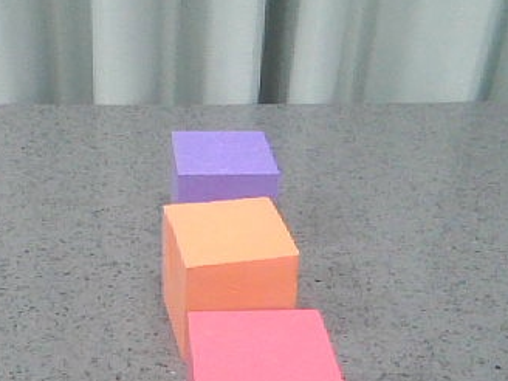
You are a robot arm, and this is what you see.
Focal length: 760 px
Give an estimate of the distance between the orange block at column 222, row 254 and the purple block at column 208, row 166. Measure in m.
0.095 m
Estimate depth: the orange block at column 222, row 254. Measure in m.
0.373 m
